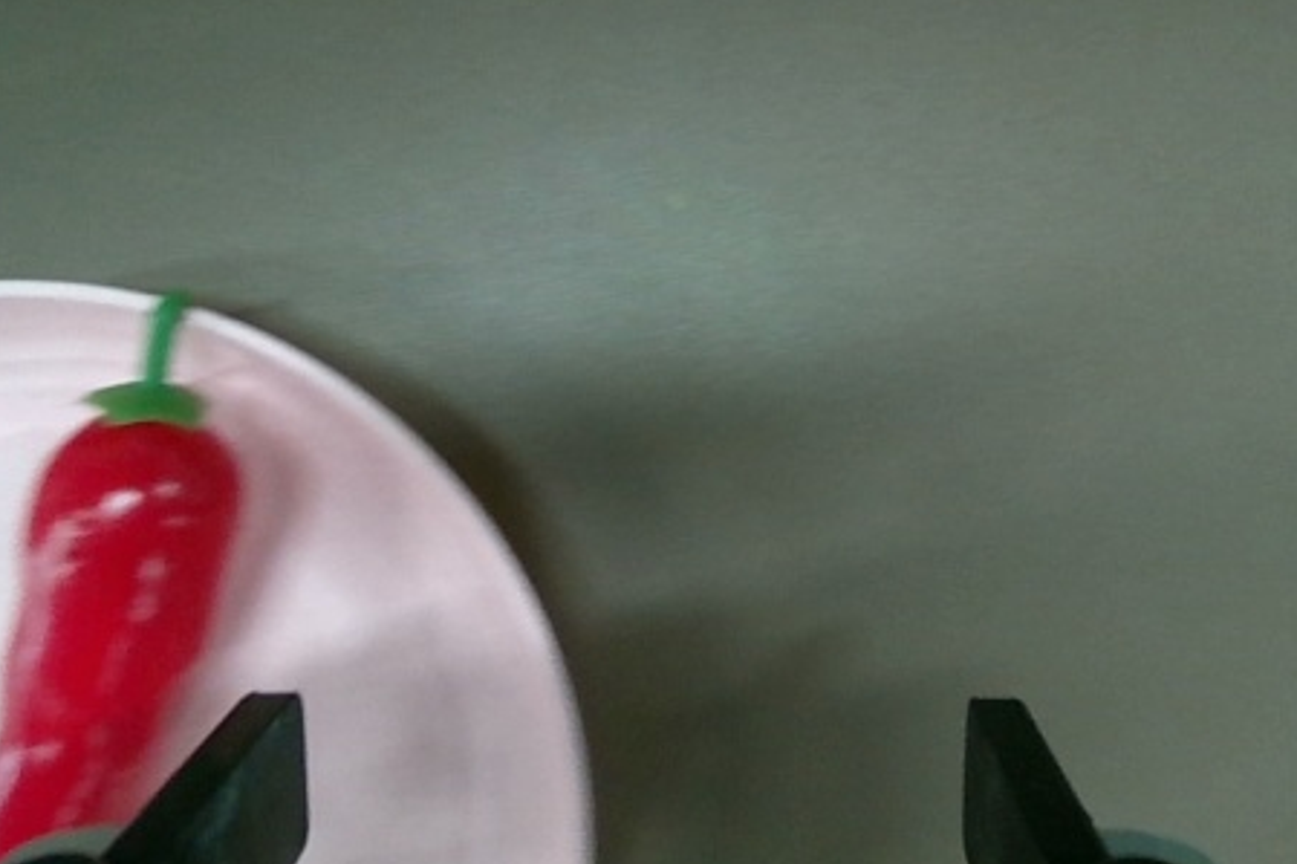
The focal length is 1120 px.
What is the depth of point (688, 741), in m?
0.222
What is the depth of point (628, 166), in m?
0.227
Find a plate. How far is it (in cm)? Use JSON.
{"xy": [385, 602], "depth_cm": 21.1}
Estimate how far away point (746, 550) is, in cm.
22.5
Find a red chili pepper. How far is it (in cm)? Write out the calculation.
Position in the image: (134, 515)
Endpoints: (25, 582), (207, 628)
Apparent size = √((207 - 25)² + (628 - 582)²) = 188 px
True size ≈ 3.0 cm
Distance = focal length × true size / apparent size = 1120 × 3.0 / 188 = 17.9 cm
